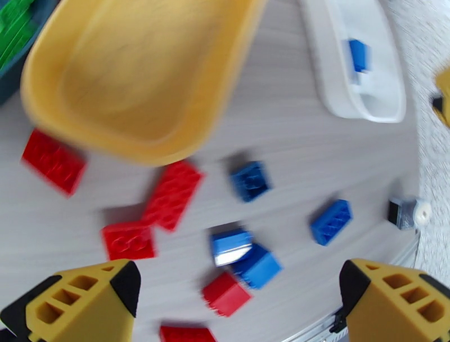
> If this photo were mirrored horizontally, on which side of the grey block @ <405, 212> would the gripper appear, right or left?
right
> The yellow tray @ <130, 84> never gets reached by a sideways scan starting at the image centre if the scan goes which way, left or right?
right
